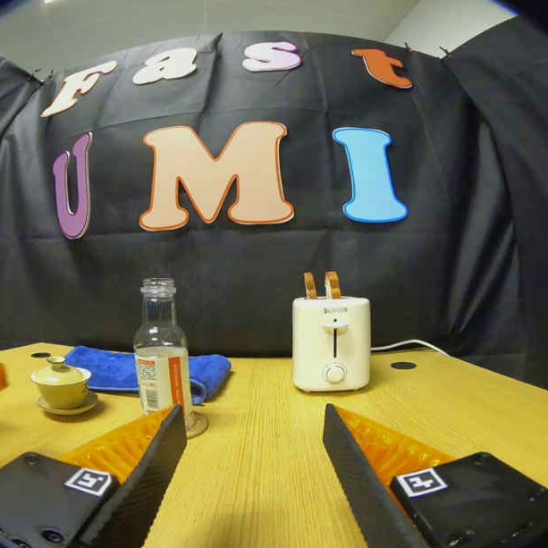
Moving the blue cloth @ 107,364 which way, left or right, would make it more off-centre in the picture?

left

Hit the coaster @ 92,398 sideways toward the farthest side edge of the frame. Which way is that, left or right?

right

